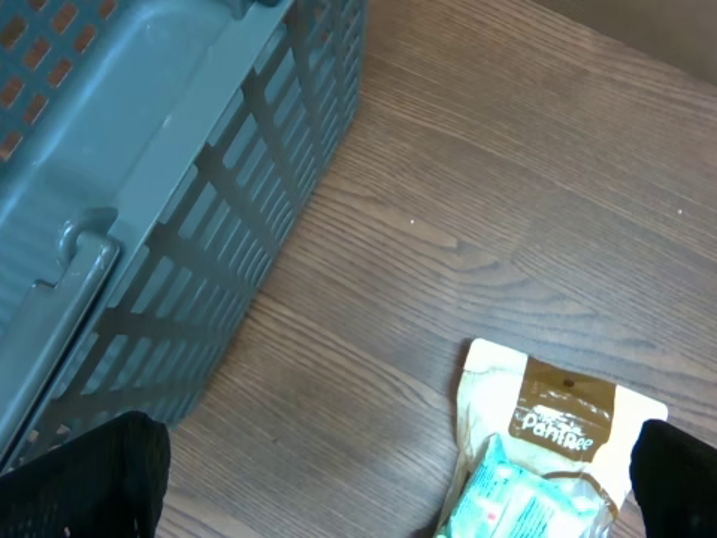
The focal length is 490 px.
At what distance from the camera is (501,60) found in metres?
0.452

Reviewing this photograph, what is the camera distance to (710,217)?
1.334 ft

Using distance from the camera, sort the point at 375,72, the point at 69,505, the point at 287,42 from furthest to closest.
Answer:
1. the point at 375,72
2. the point at 287,42
3. the point at 69,505

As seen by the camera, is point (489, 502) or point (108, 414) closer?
point (108, 414)

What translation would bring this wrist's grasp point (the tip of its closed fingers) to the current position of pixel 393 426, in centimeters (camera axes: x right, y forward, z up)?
(2.3, 29.5, -9.3)

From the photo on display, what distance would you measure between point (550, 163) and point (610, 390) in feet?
0.665

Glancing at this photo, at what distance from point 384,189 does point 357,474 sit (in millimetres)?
240

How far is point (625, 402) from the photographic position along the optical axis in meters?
0.349

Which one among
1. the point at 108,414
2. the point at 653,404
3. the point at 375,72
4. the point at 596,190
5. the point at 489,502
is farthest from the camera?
the point at 375,72

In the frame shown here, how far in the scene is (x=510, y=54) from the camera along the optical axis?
453 millimetres

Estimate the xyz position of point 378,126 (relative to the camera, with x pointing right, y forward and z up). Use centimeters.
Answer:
(1.9, 44.6, 13.1)

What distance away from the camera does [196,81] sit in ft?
0.646

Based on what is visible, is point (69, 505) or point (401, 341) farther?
point (401, 341)

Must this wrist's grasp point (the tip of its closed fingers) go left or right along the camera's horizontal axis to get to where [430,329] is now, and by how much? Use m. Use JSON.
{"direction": "right", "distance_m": 0.055}

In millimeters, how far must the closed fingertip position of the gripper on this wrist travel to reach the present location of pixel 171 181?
140

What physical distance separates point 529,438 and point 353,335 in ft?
0.520

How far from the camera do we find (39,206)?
0.431m

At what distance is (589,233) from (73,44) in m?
0.472

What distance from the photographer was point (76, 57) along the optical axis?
0.437m

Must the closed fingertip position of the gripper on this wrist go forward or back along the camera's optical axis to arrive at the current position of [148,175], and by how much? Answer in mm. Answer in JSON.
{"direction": "forward", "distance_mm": 96}

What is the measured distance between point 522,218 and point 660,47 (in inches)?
8.60

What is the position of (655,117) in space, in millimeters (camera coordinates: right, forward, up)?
(276, 430, 141)

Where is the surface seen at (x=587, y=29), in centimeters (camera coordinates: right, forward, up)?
(22.3, 45.4, 23.4)

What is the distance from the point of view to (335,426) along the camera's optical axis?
393 mm

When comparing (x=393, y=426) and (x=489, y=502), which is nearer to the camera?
(x=489, y=502)

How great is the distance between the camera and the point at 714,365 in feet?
1.249

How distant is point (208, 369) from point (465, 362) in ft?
0.669
